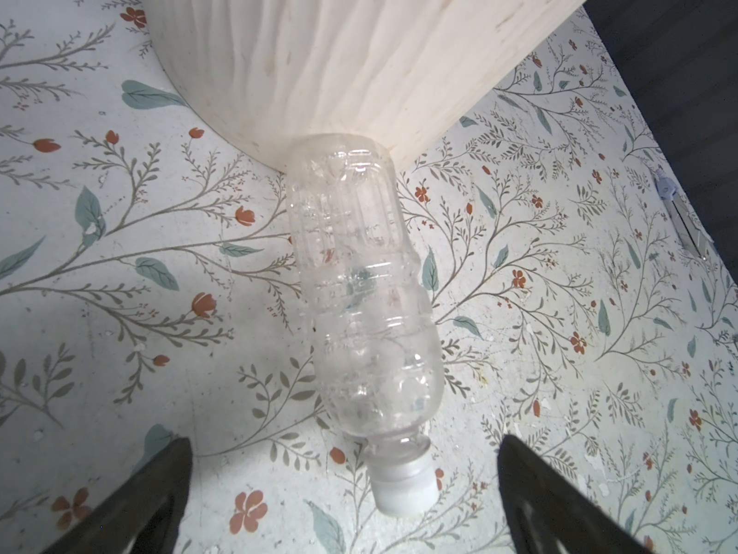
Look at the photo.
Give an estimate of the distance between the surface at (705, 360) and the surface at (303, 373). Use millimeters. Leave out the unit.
450
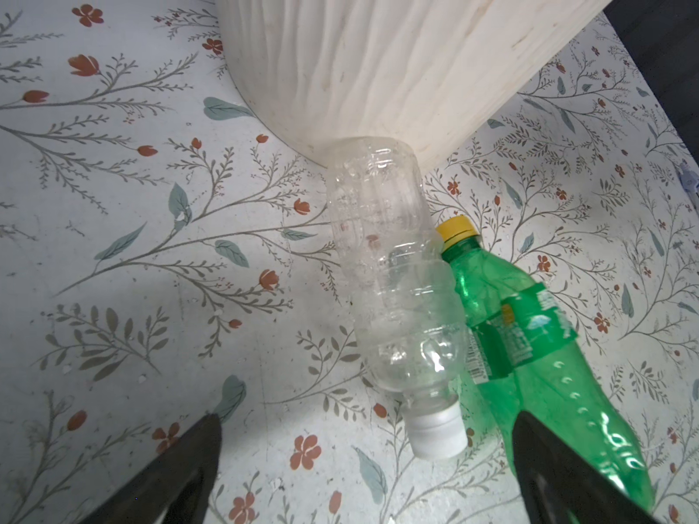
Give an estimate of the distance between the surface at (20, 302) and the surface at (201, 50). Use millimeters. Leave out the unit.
184
